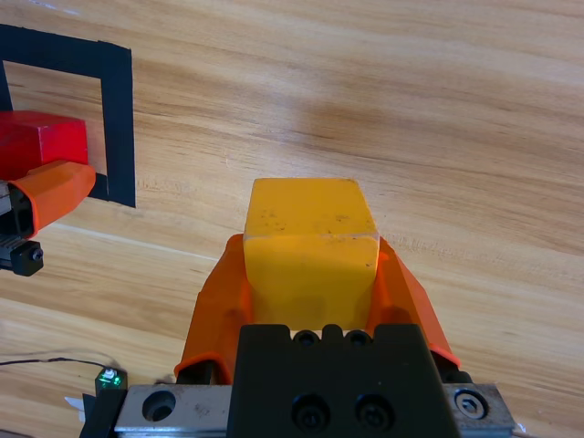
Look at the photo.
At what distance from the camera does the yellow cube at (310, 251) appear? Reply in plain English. Estimated at 112 millimeters.
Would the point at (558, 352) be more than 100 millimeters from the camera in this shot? Yes.
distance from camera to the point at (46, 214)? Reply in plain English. It's 184 millimeters away.
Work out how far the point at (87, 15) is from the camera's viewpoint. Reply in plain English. Approximately 197 millimeters.
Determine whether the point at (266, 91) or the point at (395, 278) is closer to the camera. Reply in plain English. It's the point at (395, 278).
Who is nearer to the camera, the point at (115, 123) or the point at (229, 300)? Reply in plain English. The point at (229, 300), by the look of it.
